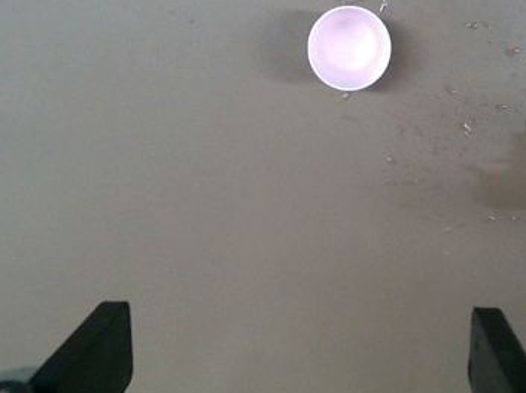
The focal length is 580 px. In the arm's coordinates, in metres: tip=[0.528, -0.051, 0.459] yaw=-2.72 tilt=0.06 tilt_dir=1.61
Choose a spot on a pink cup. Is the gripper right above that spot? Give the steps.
Pink cup: pixel (349, 40)
Going straight down, the gripper lands at: (338, 119)
Error right in the image ~ 0.013 m
Error up in the image ~ 0.084 m
Image right, in the arm's axes = (cos(yaw), sin(yaw)) = (cos(-2.72), sin(-2.72)) = (-0.912, -0.409)
Image up, in the arm's axes = (-sin(yaw), cos(yaw)) = (0.409, -0.912)
Move = error right * image right + error up * image up = 0.013 * (-0.912, -0.409) + 0.084 * (0.409, -0.912) = (0.022, -0.082) m
Target = tip + move = (0.528, -0.051) + (0.022, -0.082) = (0.550, -0.133) m
Length of the move = sqrt(0.022**2 + (-0.082)**2) = 0.085 m
Lined up (within 0.02 m)? 0.085 >= 0.02, so no
